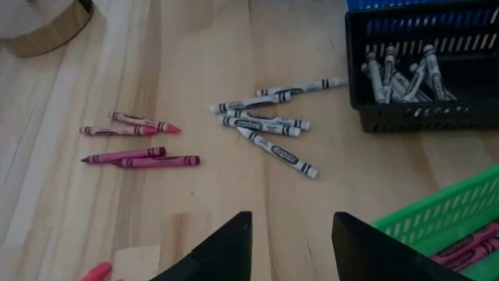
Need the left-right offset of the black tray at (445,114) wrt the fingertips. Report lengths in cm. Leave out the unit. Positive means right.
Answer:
12.6
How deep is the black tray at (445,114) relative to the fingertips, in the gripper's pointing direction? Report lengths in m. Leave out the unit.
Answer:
0.151
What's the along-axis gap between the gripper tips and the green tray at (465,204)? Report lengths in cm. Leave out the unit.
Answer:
10.1
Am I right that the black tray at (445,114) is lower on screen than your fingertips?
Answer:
no
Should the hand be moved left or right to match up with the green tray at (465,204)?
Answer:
right
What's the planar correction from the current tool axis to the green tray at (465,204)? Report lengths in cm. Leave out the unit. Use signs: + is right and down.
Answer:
(12.3, 3.9)
